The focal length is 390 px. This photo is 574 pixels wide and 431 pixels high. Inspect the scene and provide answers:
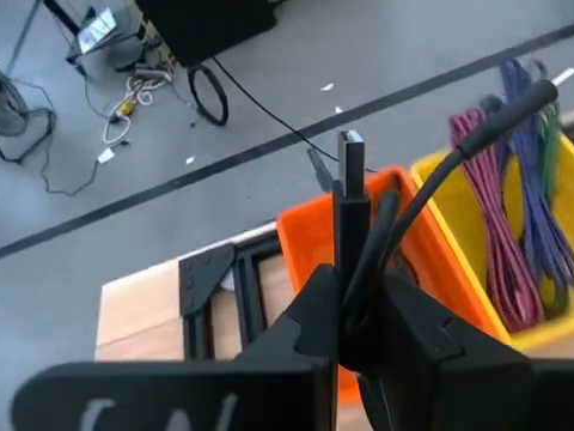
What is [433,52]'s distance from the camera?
5.427 ft

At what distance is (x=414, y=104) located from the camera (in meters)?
1.538

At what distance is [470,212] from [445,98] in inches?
53.04

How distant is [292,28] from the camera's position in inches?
83.16

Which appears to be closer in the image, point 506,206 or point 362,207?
point 362,207

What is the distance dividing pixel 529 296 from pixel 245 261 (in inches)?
9.57

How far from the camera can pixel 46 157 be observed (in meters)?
2.308

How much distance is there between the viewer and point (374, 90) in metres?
1.657

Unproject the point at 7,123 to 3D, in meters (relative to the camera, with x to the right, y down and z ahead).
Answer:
(-1.612, -0.530, 2.396)

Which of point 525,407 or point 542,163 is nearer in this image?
point 525,407

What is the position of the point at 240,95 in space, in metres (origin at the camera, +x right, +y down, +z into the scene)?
(-0.224, -0.599, 1.965)

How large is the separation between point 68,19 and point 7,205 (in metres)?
1.296

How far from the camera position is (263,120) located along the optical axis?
5.936ft

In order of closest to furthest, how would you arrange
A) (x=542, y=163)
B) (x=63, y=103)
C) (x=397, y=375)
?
(x=397, y=375)
(x=542, y=163)
(x=63, y=103)

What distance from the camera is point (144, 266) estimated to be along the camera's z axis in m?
1.611

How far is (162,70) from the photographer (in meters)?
2.303

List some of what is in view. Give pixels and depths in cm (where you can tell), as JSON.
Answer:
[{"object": "black USB cable", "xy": [353, 204]}, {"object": "orange basket", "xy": [321, 234], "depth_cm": 34.3}]

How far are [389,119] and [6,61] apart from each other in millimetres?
3151
